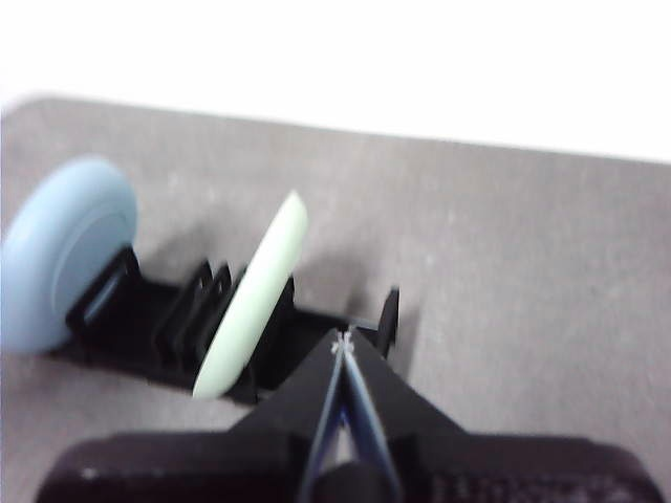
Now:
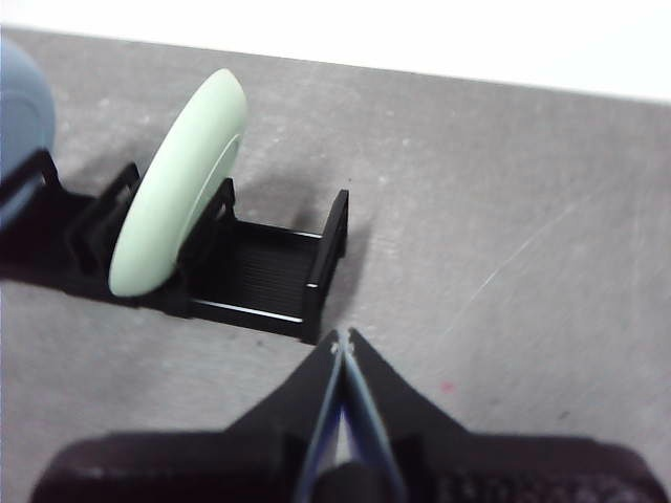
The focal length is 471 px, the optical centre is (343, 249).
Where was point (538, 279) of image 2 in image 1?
[584, 370]
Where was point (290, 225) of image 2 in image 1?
[344, 309]
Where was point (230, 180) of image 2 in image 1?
[291, 278]
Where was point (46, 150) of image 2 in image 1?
[130, 245]
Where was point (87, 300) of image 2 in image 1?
[166, 387]
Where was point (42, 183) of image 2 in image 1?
[124, 273]
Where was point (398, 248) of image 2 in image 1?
[447, 335]
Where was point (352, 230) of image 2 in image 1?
[402, 315]
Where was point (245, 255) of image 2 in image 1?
[304, 342]
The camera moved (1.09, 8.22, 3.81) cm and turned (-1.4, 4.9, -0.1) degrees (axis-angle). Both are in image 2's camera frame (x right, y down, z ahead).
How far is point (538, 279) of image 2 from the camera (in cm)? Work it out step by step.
In image 1: (584, 370)
Lens distortion: small
Without the rotation = (584, 370) rotated by (1.4, -4.9, 0.1) degrees = (534, 354)
Parallax in y = 354 − 279 = 75 px
Pixels from centre = 354 − 249 = 105 px
Depth = (focal length × move down − pixels from centre × move ahead) ÷ parallax = (471 × 8.22 − 105 × 3.81) ÷ 75 = (3871.62 − 400.05) ÷ 75 = 3471.57 ÷ 75 = 46.3 cm
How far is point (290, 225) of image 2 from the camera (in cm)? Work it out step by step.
In image 1: (344, 309)
Lens distortion: small
Without the rotation = (344, 309) rotated by (1.4, -4.9, 0.1) degrees = (304, 297)
Parallax in y = 297 − 225 = 72 px
Pixels from centre = 297 − 249 = 48 px
Depth = (focal length × move down − pixels from centre × move ahead) ÷ parallax = (471 × 8.22 − 48 × 3.81) ÷ 72 = (3871.62 − 182.88) ÷ 72 = 3688.74 ÷ 72 = 51.2 cm
